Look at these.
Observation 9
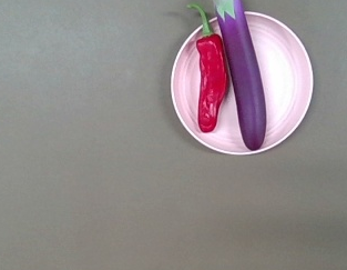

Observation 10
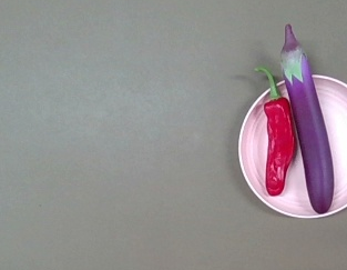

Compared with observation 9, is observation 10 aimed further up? yes
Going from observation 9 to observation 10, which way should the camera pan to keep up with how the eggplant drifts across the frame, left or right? right
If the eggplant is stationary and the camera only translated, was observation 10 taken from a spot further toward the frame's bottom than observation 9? no
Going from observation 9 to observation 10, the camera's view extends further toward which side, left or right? left
